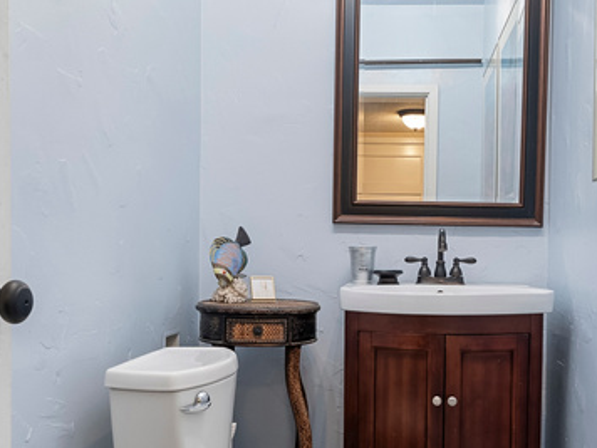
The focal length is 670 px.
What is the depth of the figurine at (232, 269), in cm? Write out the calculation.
Endpoints: (239, 226), (239, 303)
Actual span ≈ 22.9 cm
Span in the image = 303 - 226 = 77 px
Depth = focal length · actual span / span in the image = 670 · 22.9 / 77 = 199.3 cm
